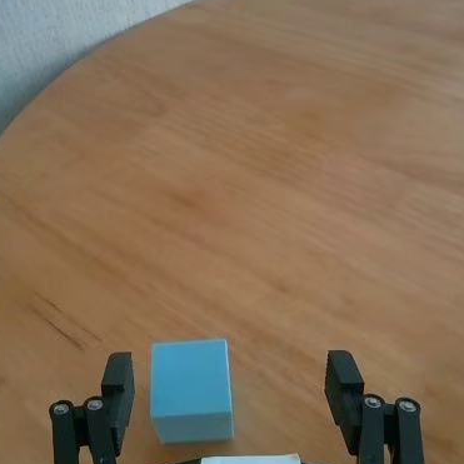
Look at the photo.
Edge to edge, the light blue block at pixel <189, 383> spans 3 cm.
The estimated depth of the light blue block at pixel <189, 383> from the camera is 18 cm.
